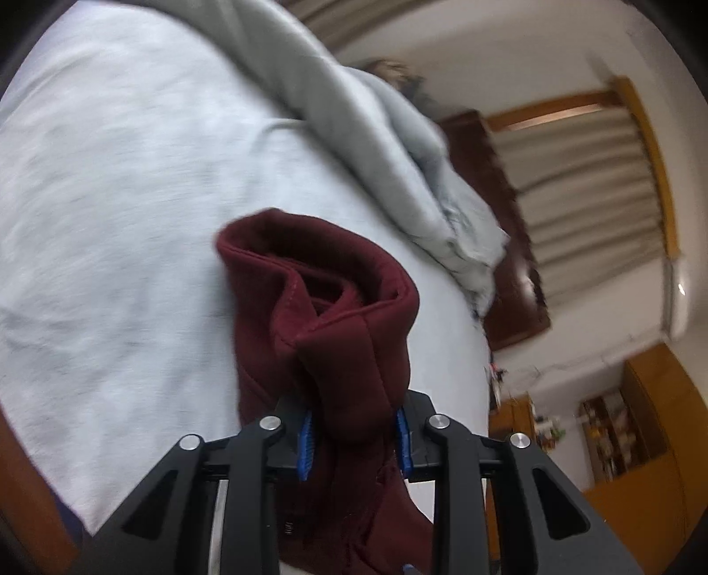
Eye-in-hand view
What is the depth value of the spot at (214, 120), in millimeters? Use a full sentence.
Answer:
The estimated depth of the spot at (214, 120) from the camera is 204 millimeters.
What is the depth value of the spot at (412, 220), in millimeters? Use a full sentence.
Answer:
The estimated depth of the spot at (412, 220) from the camera is 705 millimeters.
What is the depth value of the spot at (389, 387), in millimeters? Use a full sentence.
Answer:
The estimated depth of the spot at (389, 387) from the camera is 86 millimeters.
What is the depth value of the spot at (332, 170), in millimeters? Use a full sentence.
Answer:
The estimated depth of the spot at (332, 170) from the camera is 470 millimeters.
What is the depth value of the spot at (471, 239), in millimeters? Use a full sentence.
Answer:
The estimated depth of the spot at (471, 239) from the camera is 1093 millimeters.
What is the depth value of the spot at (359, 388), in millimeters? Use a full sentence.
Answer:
The estimated depth of the spot at (359, 388) from the camera is 81 millimeters.
